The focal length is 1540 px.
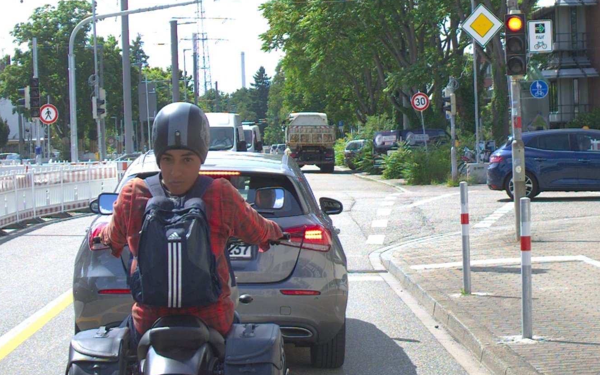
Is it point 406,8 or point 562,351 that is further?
point 406,8

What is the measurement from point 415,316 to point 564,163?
18107 millimetres

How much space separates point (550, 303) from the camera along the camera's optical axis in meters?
13.2

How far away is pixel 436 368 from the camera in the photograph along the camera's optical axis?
10.3 m

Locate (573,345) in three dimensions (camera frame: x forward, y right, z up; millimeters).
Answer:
(10601, 1881, -1081)

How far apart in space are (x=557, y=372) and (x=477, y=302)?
4.01 m

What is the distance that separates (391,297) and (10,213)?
13611 mm

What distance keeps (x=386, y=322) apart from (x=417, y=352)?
208cm

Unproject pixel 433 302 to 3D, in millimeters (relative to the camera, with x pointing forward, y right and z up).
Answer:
(14721, 1279, -1094)

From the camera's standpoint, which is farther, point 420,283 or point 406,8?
point 406,8

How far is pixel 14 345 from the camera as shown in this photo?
11.6 metres

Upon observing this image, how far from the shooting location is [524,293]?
46.4 ft

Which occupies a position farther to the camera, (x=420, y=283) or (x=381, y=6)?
(x=381, y=6)

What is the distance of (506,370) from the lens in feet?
32.6

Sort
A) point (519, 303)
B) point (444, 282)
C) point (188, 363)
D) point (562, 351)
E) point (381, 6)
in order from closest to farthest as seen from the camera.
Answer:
point (188, 363) < point (562, 351) < point (519, 303) < point (444, 282) < point (381, 6)

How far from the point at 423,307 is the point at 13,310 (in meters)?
3.78

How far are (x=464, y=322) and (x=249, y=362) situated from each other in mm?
6846

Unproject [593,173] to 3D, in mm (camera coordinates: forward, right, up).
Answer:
(30804, 5886, 280)

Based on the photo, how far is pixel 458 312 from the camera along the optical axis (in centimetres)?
1290

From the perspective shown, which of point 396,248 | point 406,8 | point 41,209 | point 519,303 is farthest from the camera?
point 406,8

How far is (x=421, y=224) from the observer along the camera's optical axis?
85.5ft

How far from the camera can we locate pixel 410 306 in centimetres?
1453

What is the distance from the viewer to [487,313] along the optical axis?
502 inches
